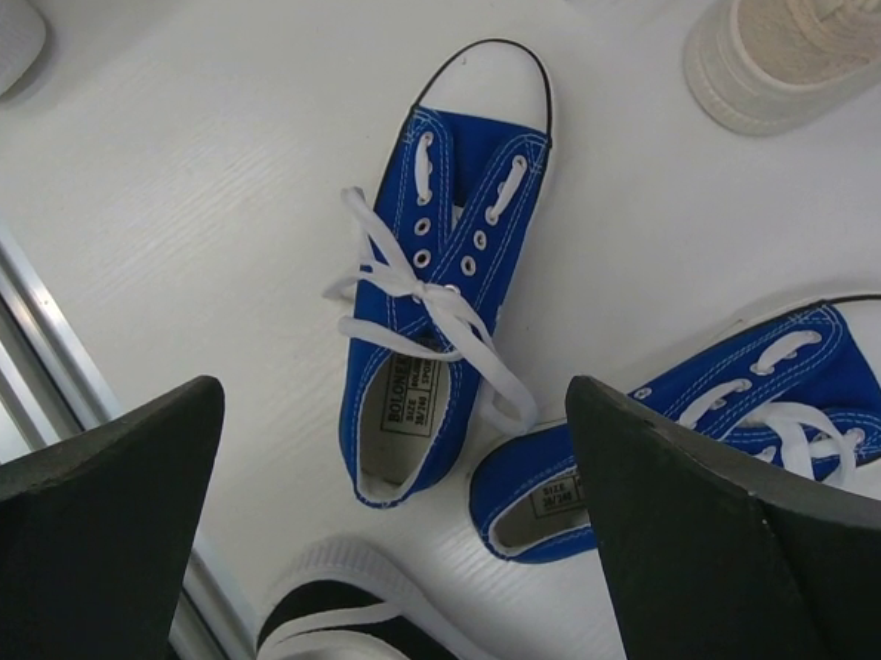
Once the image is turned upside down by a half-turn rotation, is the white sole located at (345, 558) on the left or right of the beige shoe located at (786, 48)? right
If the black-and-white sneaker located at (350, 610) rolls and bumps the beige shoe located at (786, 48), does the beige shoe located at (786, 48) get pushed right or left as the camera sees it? right
